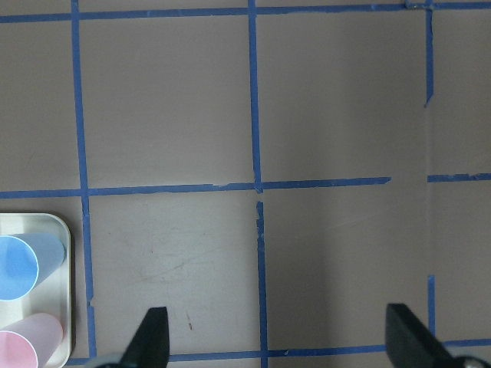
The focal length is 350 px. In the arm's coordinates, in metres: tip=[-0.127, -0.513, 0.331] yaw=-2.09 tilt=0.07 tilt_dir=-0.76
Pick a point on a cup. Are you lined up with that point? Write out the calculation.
Cup: pixel (26, 271)
Where the gripper would land: (252, 217)
Gap right in the picture ≈ -0.305 m
Gap up in the picture ≈ -0.068 m
Picture right, in the arm's axes = (cos(yaw), sin(yaw)) = (cos(-2.09), sin(-2.09)) = (-0.496, -0.868)
Picture up, in the arm's axes = (-sin(yaw), cos(yaw)) = (0.868, -0.496)
Move = gap right · picture right + gap up · picture up = -0.305 · (-0.496, -0.868) + (-0.068) · (0.868, -0.496) = (0.092, 0.298) m
New position = tip + move = (-0.127, -0.513) + (0.092, 0.298) = (-0.035, -0.215) m
Length of the move = √(0.092² + 0.298²) = 0.312 m
Lined up (within 0.02 m)? 0.312 ≥ 0.02, so no
